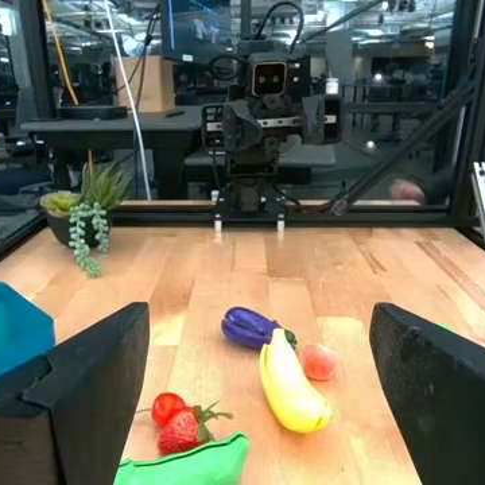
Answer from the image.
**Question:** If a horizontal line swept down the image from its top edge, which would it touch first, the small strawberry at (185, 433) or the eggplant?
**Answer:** the eggplant

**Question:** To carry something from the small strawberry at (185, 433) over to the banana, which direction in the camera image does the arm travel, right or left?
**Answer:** right

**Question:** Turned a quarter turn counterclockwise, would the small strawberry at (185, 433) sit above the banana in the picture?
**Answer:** no

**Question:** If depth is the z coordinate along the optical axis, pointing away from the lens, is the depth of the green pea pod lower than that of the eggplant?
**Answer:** yes

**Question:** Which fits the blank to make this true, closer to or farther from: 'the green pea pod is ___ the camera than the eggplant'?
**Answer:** closer to

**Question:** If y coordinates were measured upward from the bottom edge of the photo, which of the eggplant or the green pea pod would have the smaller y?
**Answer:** the green pea pod

